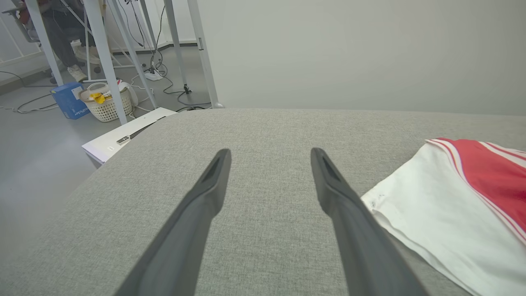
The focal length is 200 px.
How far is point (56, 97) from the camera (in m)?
1.027
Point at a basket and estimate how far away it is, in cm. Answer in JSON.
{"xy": [103, 110], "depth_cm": 99.0}
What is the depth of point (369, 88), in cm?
51.8
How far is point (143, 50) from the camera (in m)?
2.163
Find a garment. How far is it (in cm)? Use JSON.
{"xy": [448, 202], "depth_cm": 17.8}
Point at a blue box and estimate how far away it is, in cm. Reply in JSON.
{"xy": [64, 93], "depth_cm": 101.9}
